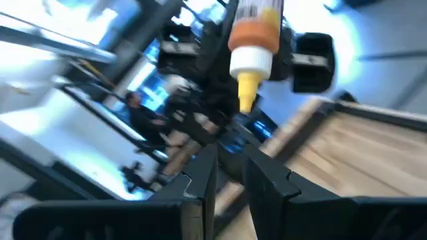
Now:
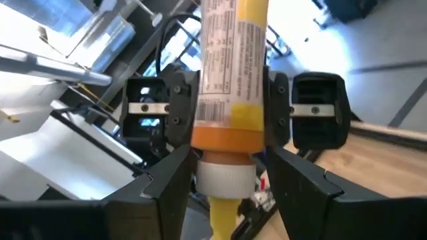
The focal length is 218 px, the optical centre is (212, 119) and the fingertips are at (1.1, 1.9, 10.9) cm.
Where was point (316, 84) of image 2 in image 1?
[313, 42]
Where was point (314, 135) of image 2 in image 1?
[308, 85]
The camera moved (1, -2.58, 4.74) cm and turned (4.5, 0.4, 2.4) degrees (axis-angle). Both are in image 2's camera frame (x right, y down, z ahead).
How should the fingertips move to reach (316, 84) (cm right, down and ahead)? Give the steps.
Match in image 1: (313, 42)
Lens distortion: too large to triangulate
Depth ≈ 18.5 cm
Right of the camera = (x − centre x) × depth ÷ focal length = (316 − 212) × 18.5 ÷ 218 = 8.8 cm
Down from the camera = (y − centre y) × depth ÷ focal length = (84 − 119) × 18.5 ÷ 218 = -3.0 cm
From the fingertips = (right, down, depth) − fingertips = (8.8, -3.0, 18.5) − (1.1, 1.9, 10.9) = (7.7, -4.9, 7.6) cm
Between the fingers? no
